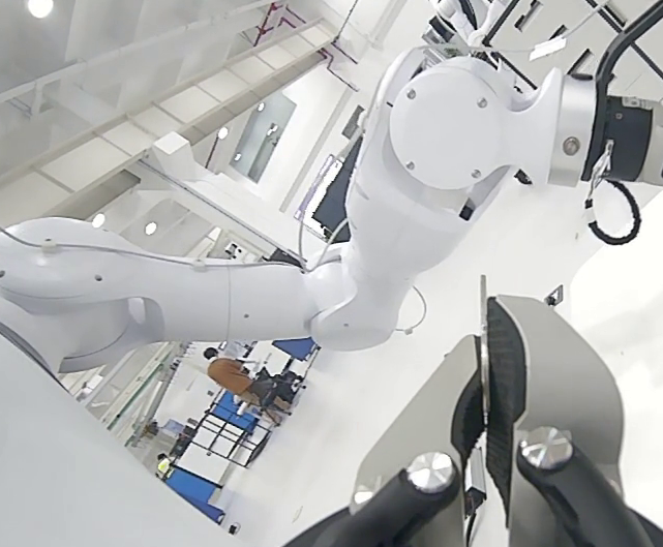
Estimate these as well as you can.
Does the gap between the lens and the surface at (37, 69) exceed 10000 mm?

Nope

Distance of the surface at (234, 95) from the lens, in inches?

I'd say 242 in.

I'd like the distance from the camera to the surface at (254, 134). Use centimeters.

628 cm, roughly.

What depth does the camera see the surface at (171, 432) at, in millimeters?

I'd estimate 5183 mm.

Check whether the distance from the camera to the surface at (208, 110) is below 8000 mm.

Yep

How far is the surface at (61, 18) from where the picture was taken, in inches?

185 in from the camera.

